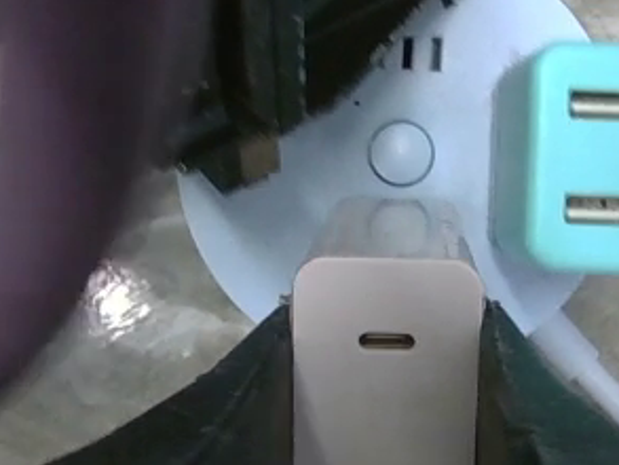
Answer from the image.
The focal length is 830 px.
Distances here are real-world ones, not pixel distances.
Q1. How far is it from the point at (617, 214) over to the point at (486, 72)?
A1. 60 millimetres.

Q2. How far is it from the point at (349, 136) over to the point at (408, 282)?
A2. 70 millimetres.

Q3. How far is it from the point at (389, 246) over to the point at (326, 208)?
A3. 57 millimetres.

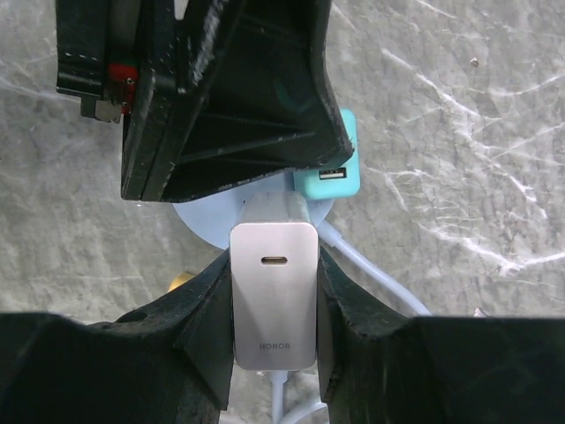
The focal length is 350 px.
Q4. How far is it from the point at (124, 335) over to the point at (153, 386)?
A4. 19 millimetres.

Q5. How far is it from the point at (499, 85) over to the point at (71, 117)?
A5. 286 millimetres.

Q6. How far is it from the point at (452, 384) over to the point at (507, 123)?
A6. 268 millimetres.

